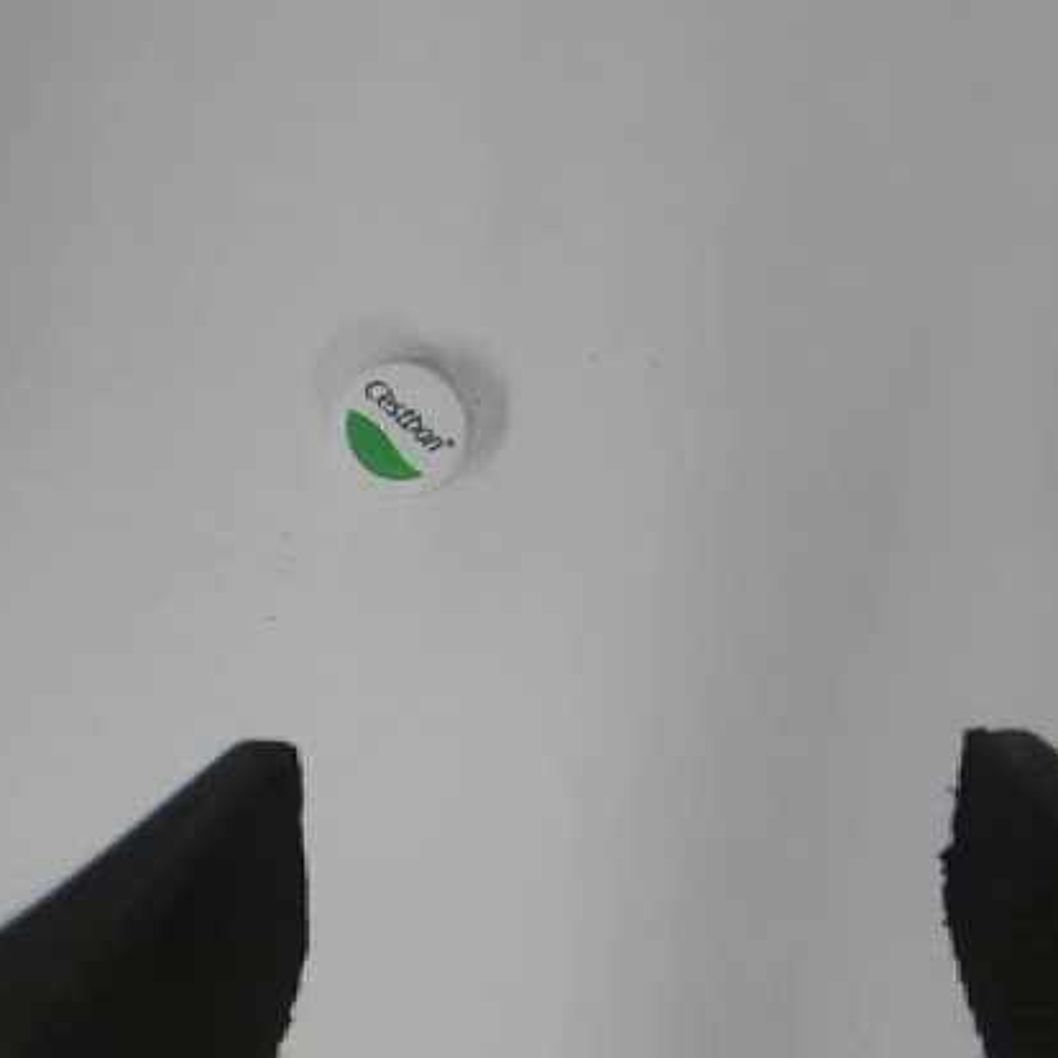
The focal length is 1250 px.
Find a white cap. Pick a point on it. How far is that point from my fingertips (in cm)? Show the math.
Where the fingertips would meet: pixel (638, 829), depth ≈ 12.1 cm
White cap: pixel (397, 420), depth ≈ 28.4 cm
Forward = object depth − fingertip depth = 28.4 − 12.1 = 16.3 cm
Right of the fingertips ≈ -5.6 cm
Down from the fingertips ≈ -5.9 cm
Total distance = √(forward² + right² + down²) = √(16.3² + (-5.6)² + (-5.9)²) = 18.2 cm
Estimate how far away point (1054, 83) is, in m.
0.300
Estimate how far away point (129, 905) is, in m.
0.087
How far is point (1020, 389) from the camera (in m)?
0.307
